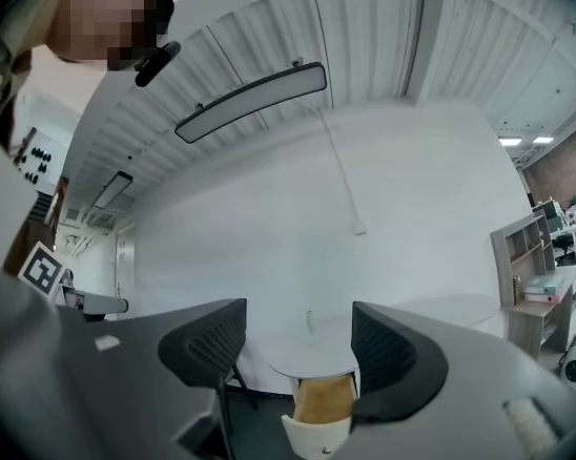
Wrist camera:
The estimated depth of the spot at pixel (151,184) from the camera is 199 cm.
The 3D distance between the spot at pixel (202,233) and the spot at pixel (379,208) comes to 157 cm.
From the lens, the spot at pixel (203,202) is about 155 cm away.
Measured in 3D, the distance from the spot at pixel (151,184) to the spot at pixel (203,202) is 137 cm.
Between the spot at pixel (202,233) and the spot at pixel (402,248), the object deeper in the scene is the spot at pixel (202,233).
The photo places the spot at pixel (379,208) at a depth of 102 cm.
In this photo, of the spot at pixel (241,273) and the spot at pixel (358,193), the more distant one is the spot at pixel (241,273).
